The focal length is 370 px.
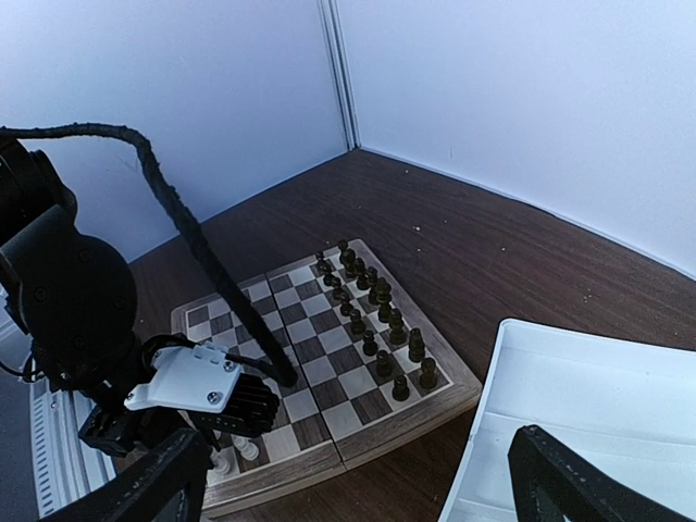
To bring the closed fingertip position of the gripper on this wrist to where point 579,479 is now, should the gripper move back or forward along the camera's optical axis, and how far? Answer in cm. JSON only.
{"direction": "back", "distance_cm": 3.3}

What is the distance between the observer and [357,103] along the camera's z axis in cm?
85.2

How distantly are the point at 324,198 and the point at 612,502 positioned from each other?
0.679m

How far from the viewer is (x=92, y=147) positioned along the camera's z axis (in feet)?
1.817

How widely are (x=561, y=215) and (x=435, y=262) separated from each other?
24.8 cm

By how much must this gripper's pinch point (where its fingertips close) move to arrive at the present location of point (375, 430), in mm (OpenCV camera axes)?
(18, 94, 203)

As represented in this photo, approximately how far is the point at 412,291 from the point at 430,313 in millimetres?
45

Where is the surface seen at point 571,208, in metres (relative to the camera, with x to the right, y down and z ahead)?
(0.362, -0.083, 0.535)

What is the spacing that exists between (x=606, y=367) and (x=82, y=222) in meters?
0.857

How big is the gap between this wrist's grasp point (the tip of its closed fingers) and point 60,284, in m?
0.136

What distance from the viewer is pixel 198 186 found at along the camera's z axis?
726 mm

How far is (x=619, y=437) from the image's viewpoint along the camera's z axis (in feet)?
0.819

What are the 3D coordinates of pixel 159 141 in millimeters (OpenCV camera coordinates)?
(-383, -229, 637)

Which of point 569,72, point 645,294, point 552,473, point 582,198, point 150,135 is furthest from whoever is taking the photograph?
point 150,135

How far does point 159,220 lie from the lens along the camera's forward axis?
2.264 ft

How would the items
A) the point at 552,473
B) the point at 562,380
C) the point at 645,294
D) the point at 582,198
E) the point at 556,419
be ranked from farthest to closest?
the point at 582,198 > the point at 645,294 > the point at 562,380 > the point at 556,419 > the point at 552,473

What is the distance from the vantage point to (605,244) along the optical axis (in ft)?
1.539

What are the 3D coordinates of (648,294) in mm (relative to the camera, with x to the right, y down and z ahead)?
(389, 47, 377)

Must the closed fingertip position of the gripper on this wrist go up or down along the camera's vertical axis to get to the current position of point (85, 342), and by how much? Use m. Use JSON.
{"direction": "up", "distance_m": 0.018}

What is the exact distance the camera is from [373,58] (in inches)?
28.69

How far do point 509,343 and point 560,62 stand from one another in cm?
41.0

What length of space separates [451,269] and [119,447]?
0.426 m

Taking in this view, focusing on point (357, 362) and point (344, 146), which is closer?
point (357, 362)

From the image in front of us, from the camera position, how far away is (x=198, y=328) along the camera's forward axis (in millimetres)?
428

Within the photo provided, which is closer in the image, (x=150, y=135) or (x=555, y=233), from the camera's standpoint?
(x=555, y=233)

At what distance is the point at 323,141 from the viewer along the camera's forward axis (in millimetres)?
886

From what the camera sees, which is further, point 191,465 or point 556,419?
point 556,419
